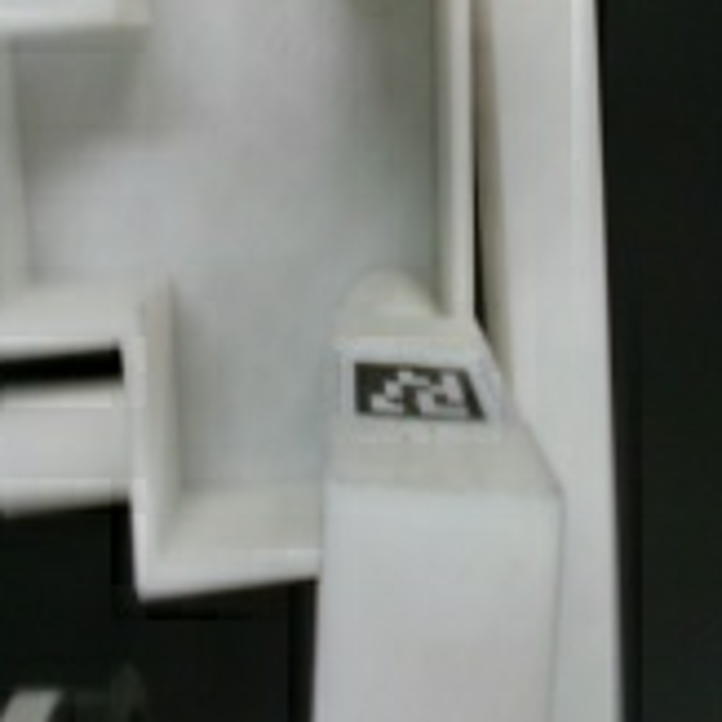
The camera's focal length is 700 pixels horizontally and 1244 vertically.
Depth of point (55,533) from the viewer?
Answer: 17.7cm
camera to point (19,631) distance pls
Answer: 18.0cm
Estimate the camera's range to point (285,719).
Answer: 18.6cm
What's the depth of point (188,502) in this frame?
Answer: 17.1cm
